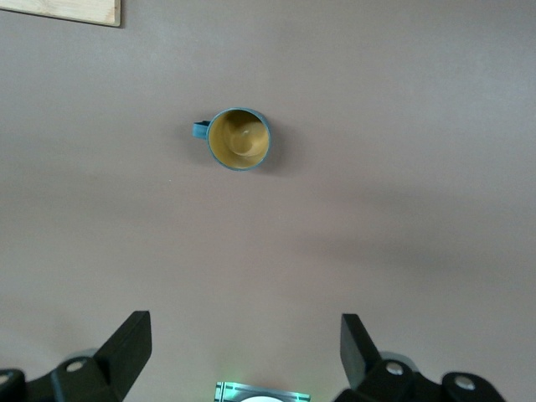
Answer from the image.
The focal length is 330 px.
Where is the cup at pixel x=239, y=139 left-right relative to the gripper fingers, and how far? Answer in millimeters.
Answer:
35 millimeters left
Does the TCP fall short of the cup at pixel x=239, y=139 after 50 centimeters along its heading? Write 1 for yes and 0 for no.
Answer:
0
